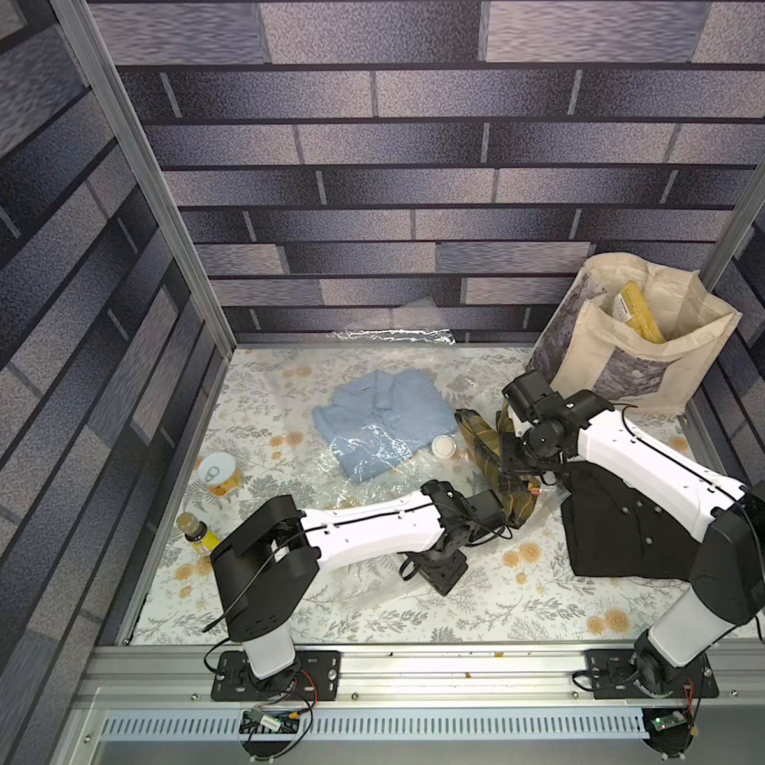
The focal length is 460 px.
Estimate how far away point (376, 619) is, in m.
0.814
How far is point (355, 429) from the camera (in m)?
1.026
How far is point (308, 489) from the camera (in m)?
0.972
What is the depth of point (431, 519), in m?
0.569
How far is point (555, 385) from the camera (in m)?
1.026
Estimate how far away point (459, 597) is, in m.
0.837
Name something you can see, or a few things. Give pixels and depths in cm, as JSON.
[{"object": "white round tape roll", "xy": [216, 469], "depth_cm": 93.4}]
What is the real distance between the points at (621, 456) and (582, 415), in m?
0.074
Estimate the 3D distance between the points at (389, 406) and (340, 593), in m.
0.414
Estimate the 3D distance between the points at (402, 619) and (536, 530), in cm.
30.7
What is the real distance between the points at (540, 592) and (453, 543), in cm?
33.9
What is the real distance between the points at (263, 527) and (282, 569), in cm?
5.3
